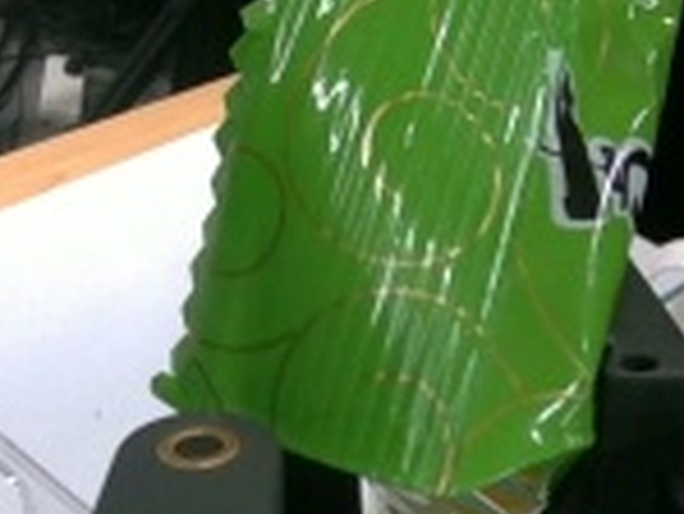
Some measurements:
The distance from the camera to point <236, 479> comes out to 7.4 cm.
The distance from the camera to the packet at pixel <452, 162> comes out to 9.0 cm.
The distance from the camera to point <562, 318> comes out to 8.7 cm.
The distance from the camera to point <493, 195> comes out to 8.9 cm.
